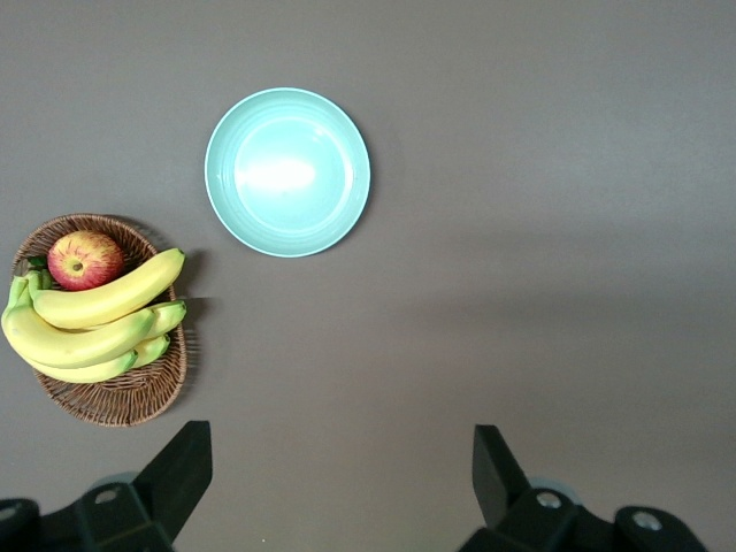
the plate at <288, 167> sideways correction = 0.093 metres left
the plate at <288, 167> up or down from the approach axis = up
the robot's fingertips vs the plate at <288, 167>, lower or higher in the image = lower
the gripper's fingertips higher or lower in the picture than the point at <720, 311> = lower
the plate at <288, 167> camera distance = 0.548 metres
